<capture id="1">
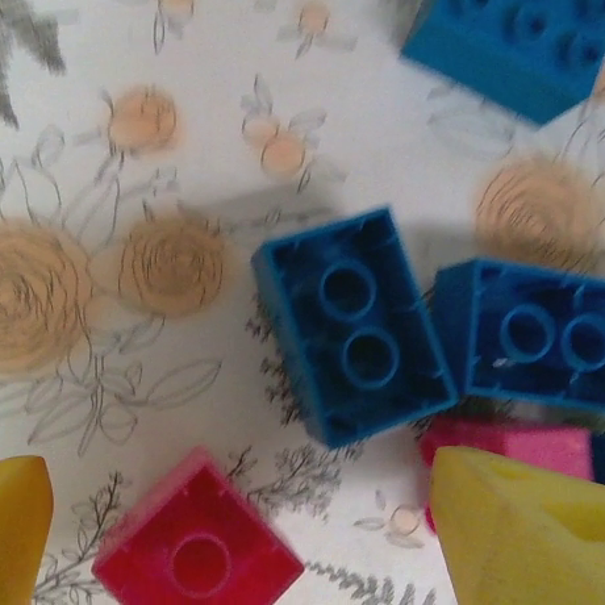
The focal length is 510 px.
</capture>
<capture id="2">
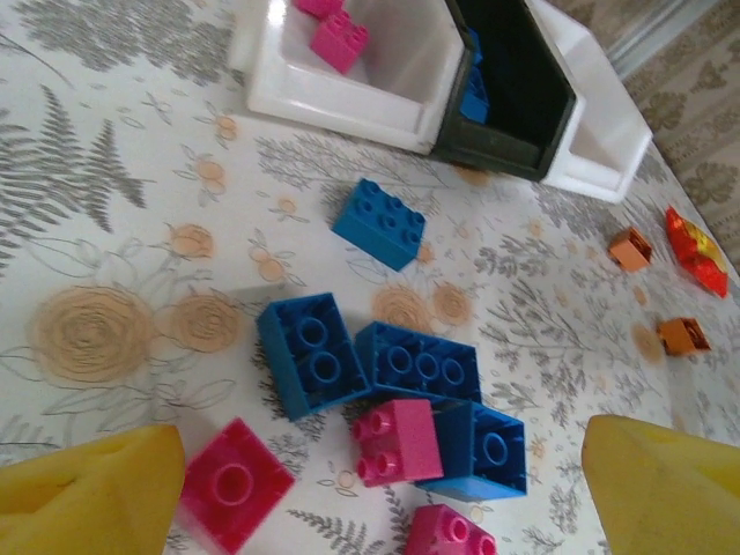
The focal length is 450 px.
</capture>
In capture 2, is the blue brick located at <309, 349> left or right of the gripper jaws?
left
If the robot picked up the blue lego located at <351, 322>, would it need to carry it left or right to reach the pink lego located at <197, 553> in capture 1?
left
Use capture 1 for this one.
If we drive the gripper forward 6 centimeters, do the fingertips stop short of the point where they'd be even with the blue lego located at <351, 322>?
Nope.
